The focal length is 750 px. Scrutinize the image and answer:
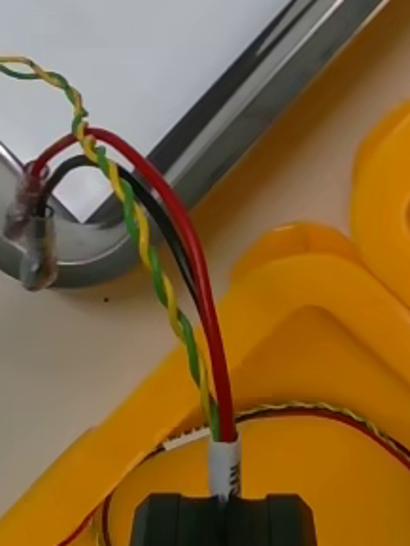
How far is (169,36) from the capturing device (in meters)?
0.25

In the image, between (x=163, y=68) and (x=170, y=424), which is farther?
(x=163, y=68)

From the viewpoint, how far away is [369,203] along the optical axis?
0.640 ft

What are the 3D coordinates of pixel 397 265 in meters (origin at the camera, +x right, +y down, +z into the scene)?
(0.051, -0.002, 0.200)

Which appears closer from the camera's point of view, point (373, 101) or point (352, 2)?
point (352, 2)

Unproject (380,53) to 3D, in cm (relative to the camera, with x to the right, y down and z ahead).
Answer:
(6.0, -7.5, 24.7)

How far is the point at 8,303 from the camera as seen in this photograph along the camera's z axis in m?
0.29

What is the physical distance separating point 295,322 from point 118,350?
68 mm

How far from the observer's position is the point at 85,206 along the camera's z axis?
26.4cm

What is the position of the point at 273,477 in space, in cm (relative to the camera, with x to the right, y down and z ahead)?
(2.6, 7.6, 29.6)

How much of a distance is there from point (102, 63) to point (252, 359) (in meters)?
0.12

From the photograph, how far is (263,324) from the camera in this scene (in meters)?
0.21

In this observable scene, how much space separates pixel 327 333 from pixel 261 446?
51 millimetres

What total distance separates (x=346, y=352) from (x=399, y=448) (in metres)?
0.04

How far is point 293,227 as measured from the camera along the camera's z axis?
10.46 inches

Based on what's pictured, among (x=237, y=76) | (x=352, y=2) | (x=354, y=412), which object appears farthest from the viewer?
(x=354, y=412)

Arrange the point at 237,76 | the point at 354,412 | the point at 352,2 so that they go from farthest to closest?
the point at 354,412 → the point at 237,76 → the point at 352,2

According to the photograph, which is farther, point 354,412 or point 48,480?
point 354,412

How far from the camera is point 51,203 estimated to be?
26.5 centimetres

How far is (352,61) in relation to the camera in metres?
0.25

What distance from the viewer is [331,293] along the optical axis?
0.20 meters

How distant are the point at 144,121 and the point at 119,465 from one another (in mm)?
111

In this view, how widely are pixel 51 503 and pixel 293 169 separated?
5.17 inches
